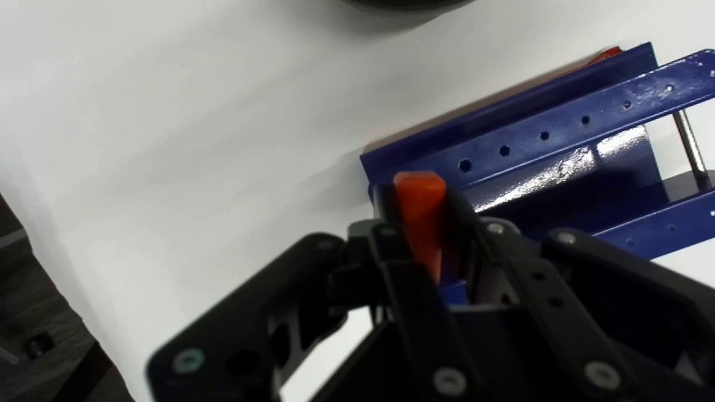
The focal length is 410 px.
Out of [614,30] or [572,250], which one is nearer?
[572,250]

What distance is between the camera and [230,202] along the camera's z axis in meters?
0.337

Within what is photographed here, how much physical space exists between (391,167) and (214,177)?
0.162 metres

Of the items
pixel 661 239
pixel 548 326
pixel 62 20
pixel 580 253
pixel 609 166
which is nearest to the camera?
pixel 548 326

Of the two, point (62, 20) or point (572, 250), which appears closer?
point (572, 250)

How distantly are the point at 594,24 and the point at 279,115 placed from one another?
0.795 ft

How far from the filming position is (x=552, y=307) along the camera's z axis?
8.9 cm

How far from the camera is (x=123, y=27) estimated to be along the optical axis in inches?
13.14

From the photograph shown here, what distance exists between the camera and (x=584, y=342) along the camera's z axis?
0.259 feet

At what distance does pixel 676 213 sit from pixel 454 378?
0.218 metres

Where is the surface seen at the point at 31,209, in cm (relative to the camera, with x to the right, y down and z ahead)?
(-29.1, 1.2, 36.0)

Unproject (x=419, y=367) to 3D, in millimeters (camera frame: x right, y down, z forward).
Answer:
(10, 30, 73)

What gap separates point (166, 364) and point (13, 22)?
1.335 ft

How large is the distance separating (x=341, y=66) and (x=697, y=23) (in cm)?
25.3

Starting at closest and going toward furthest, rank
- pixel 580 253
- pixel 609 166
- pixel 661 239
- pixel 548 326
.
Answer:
1. pixel 548 326
2. pixel 580 253
3. pixel 661 239
4. pixel 609 166

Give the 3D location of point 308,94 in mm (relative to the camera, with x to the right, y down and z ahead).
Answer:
(-42, -81, 322)

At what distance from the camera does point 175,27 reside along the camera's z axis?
0.329 meters

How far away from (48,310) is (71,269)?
133.6cm

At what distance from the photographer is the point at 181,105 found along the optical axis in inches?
13.18

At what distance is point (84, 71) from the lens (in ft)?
1.123

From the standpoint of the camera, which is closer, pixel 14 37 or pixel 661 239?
pixel 661 239

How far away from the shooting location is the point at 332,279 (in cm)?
11.9

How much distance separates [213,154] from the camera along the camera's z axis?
0.335m
